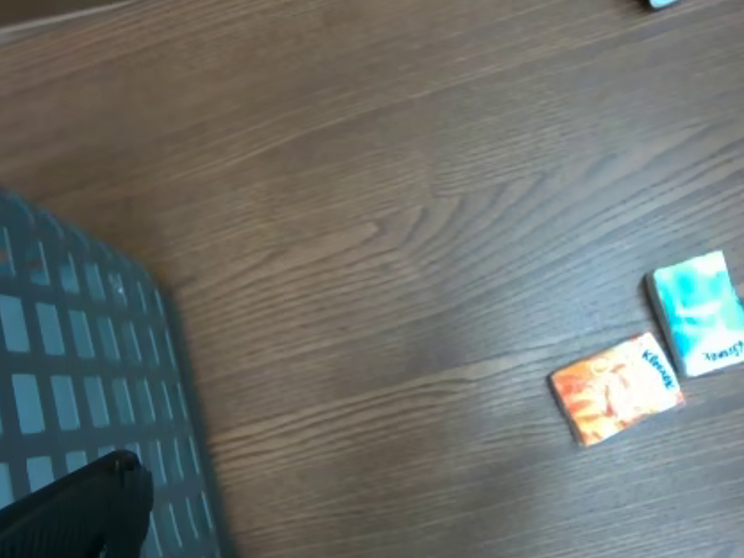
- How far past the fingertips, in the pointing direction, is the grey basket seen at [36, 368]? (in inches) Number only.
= 5.5
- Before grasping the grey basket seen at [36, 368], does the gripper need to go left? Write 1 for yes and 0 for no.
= 1
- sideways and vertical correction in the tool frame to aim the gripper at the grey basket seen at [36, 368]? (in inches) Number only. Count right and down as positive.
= (-7.3, 2.9)
